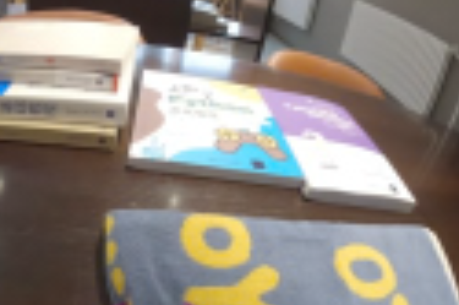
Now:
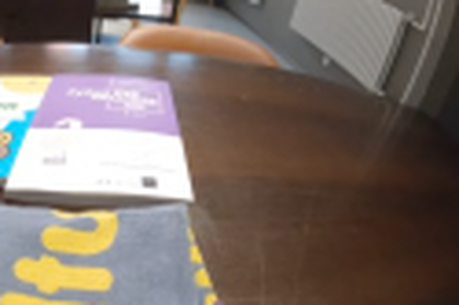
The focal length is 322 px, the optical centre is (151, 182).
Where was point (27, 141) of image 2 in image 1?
[294, 147]
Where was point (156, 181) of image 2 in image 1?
[396, 188]
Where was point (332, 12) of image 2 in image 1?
[382, 42]
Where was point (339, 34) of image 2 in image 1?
[389, 64]
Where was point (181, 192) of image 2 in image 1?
[411, 198]
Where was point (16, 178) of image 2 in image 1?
[312, 179]
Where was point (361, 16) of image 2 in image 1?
[410, 47]
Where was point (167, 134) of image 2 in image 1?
[376, 152]
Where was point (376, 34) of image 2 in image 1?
[424, 65]
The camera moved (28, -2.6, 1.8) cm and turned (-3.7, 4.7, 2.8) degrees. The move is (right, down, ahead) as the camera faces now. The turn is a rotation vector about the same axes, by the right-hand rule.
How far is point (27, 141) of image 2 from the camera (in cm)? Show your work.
In image 1: (294, 147)
Lens distortion: too large to triangulate
Depth by eye ≈ 34.6 cm
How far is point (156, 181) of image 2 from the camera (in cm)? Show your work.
In image 1: (396, 188)
Lens distortion: too large to triangulate
Depth by eye ≈ 32.5 cm
